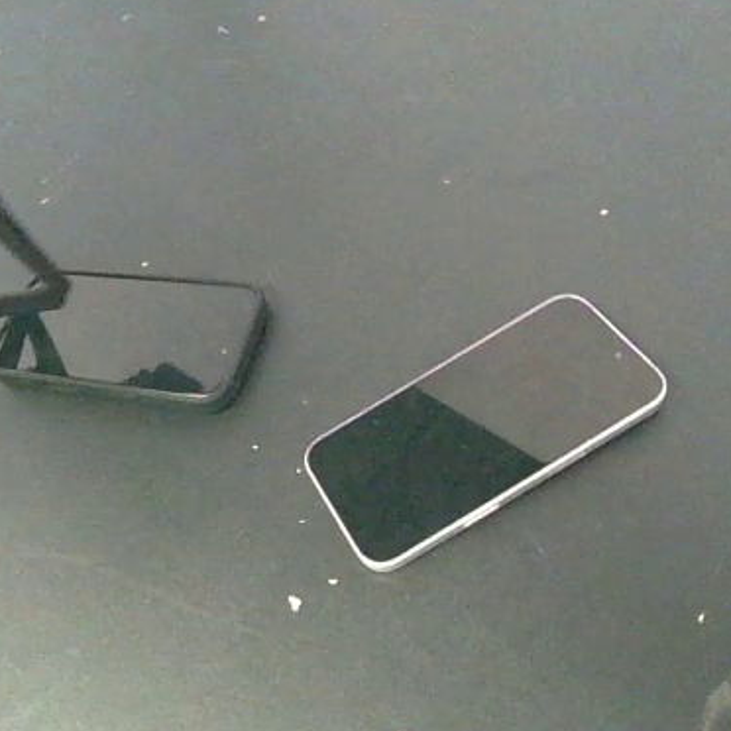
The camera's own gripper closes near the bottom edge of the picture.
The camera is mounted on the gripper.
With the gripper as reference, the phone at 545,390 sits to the right.
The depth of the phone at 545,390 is 13 in.
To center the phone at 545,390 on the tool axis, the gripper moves 4 in to the right and 2 in down.
